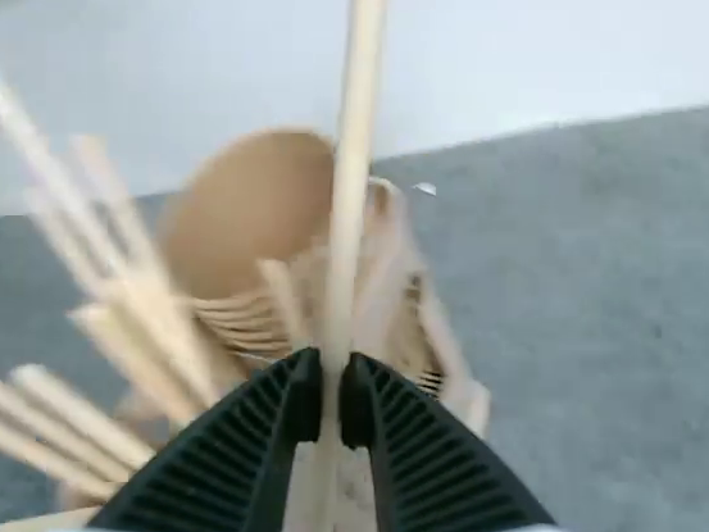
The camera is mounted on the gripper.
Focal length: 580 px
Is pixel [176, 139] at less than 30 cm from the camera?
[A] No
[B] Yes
A
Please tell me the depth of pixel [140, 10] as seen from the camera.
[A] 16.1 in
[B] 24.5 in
A
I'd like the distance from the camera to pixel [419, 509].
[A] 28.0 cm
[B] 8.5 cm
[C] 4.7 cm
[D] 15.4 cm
B
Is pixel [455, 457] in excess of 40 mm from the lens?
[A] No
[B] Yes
B
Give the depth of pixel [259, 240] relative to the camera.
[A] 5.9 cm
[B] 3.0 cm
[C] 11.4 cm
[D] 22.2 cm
D
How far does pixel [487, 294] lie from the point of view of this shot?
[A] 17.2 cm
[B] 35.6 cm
B
